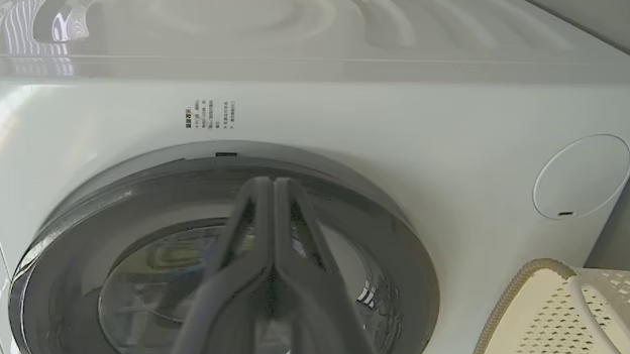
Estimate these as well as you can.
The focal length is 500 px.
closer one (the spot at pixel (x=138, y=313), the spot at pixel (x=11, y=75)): spot at pixel (x=11, y=75)
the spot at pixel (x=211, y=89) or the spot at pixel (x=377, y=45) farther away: spot at pixel (x=377, y=45)
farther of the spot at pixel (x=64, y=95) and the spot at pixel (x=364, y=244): spot at pixel (x=364, y=244)
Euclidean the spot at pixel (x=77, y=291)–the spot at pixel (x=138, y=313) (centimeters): 9.9
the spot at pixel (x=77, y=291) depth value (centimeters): 52.3
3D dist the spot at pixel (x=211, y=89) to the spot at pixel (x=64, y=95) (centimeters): 12.7
